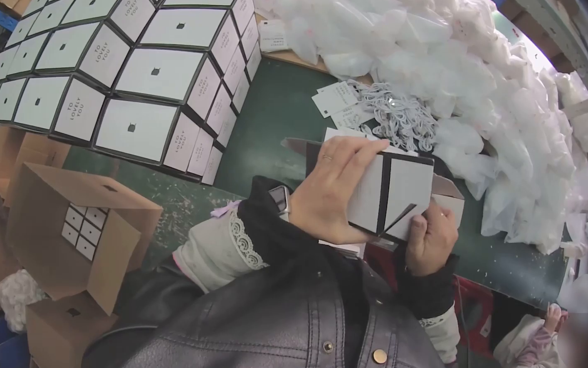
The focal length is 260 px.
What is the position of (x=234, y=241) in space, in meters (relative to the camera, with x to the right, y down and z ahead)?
(-0.065, 0.064, 0.272)

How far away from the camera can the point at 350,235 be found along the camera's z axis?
0.269 metres

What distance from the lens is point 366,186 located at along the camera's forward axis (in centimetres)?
25.2

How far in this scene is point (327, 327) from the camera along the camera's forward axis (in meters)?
0.193

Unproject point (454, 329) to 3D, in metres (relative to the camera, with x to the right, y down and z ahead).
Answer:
(0.243, 0.192, 0.271)

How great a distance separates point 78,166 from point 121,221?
3.203 feet

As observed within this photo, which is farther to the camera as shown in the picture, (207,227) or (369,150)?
(207,227)

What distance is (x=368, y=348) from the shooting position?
183 mm

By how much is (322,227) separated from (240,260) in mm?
96

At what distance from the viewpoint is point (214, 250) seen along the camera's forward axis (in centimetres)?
27.6

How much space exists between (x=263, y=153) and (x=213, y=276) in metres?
0.362

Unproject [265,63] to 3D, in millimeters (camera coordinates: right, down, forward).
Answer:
(-62, -309, 606)

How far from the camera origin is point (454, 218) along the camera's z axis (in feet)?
0.969

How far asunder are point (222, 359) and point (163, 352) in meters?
0.042

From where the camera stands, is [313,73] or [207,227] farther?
[313,73]

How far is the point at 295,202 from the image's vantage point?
0.284m

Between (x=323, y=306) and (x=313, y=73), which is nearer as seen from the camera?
(x=323, y=306)

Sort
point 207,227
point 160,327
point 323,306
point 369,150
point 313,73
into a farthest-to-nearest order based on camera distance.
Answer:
1. point 313,73
2. point 207,227
3. point 369,150
4. point 323,306
5. point 160,327

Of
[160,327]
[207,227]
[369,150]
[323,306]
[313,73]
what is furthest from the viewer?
[313,73]

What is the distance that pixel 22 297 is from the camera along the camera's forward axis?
0.832 meters

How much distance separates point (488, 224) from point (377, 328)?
2.014ft

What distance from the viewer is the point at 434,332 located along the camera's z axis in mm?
261

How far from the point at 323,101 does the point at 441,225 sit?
428 mm
